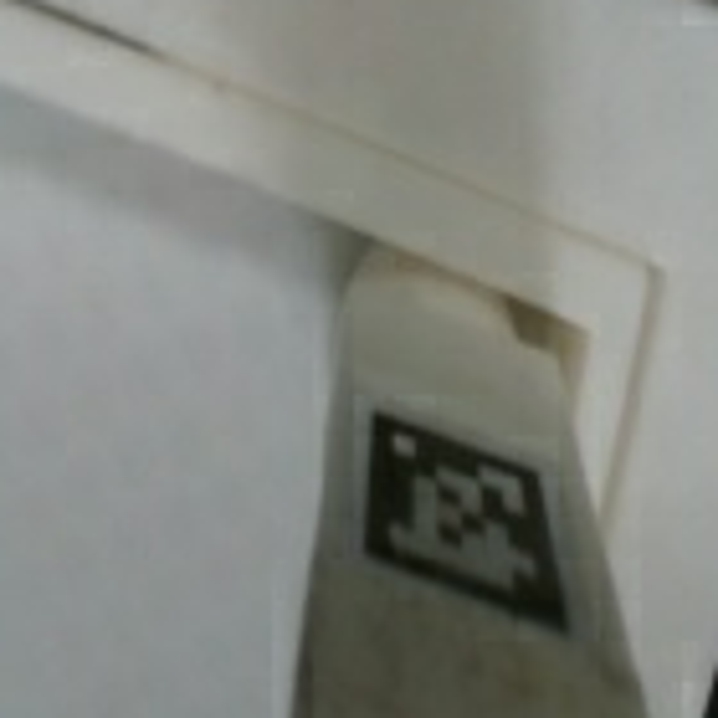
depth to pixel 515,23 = 4.2 inches.
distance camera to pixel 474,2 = 4.2 inches.
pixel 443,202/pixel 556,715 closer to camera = Pixel 556,715.
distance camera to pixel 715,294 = 4.4 inches.
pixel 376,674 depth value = 2.6 inches.
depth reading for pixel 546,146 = 4.3 inches.
